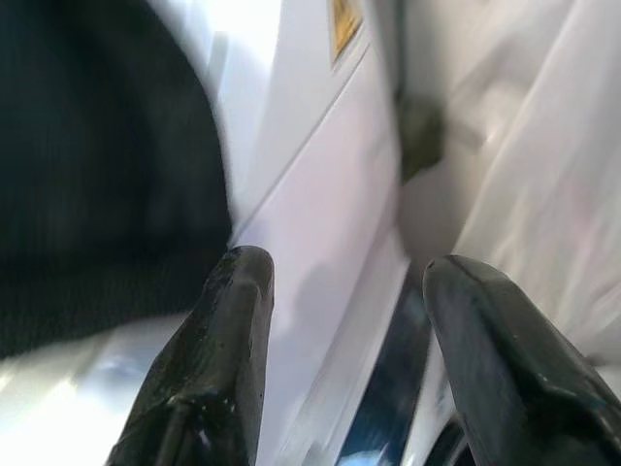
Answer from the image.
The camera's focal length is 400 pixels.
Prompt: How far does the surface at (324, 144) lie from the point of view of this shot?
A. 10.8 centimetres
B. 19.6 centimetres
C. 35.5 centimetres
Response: B

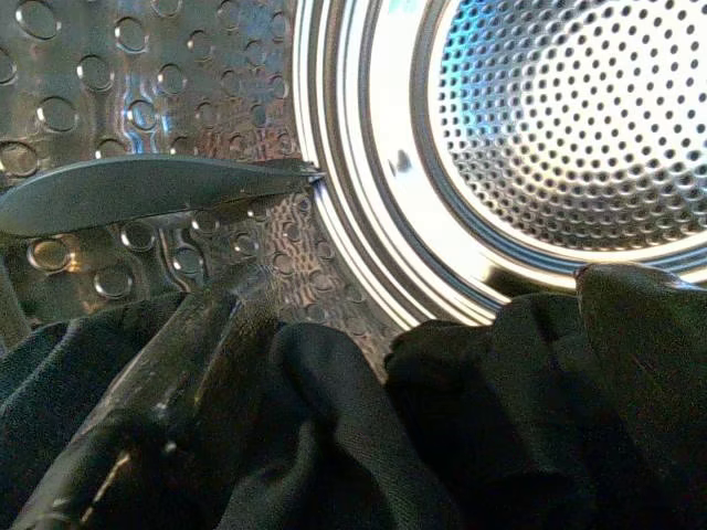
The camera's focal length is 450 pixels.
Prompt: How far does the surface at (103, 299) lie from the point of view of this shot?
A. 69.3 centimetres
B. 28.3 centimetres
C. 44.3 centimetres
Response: B

